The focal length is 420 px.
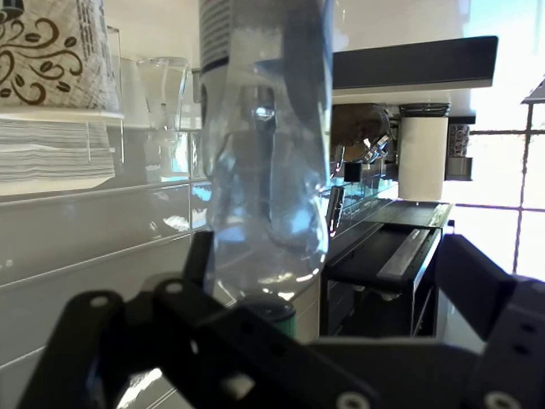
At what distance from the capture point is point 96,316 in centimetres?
9.8

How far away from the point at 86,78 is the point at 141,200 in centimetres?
47.0

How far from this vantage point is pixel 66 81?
24.7cm

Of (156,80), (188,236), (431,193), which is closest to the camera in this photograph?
(156,80)

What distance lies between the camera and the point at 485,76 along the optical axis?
842 millimetres

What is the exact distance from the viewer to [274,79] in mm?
164

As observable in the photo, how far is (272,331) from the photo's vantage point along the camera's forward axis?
90mm

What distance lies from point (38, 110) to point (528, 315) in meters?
0.257

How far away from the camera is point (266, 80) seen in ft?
0.536

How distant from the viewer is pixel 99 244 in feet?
2.067

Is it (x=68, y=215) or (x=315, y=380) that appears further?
(x=68, y=215)

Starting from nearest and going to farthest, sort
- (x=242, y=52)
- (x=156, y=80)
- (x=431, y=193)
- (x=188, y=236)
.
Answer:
(x=242, y=52)
(x=156, y=80)
(x=188, y=236)
(x=431, y=193)

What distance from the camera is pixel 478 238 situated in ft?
15.825

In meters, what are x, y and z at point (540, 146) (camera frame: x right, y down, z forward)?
(2.686, -0.586, 4.375)

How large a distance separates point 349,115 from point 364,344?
1.358 m

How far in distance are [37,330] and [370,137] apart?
3.725 ft

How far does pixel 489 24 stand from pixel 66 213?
1.895 feet

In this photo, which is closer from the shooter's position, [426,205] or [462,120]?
[462,120]

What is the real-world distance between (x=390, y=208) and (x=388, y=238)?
0.787m

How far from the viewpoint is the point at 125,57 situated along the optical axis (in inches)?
24.77

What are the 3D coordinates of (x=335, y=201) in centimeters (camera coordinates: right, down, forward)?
(12.3, -0.6, 83.1)

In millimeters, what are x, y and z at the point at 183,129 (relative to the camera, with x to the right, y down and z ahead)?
(-171, -144, 787)
